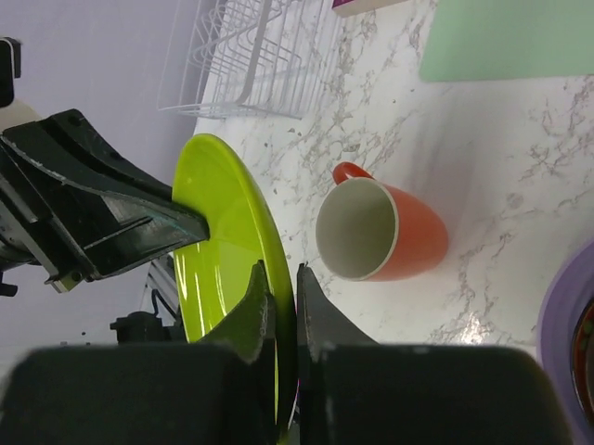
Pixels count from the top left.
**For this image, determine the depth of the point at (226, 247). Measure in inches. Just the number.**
8.1

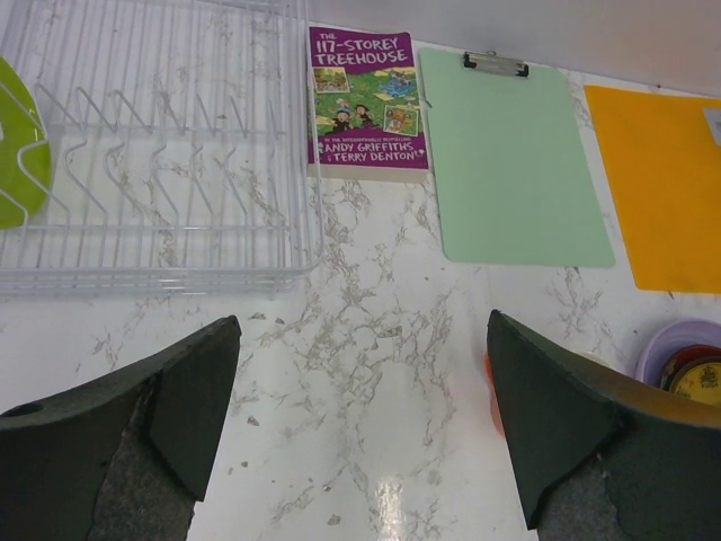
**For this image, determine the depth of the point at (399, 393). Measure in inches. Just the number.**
16.1

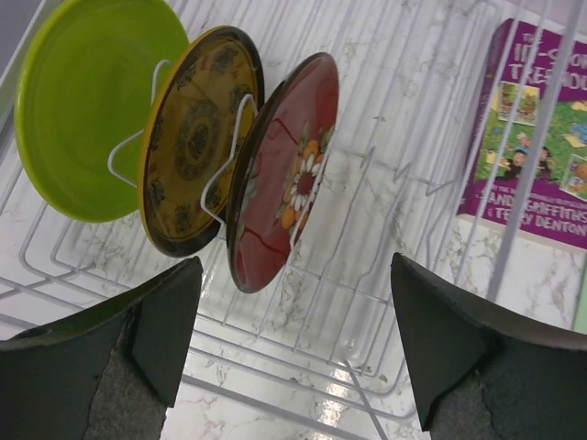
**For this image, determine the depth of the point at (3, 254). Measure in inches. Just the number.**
11.3

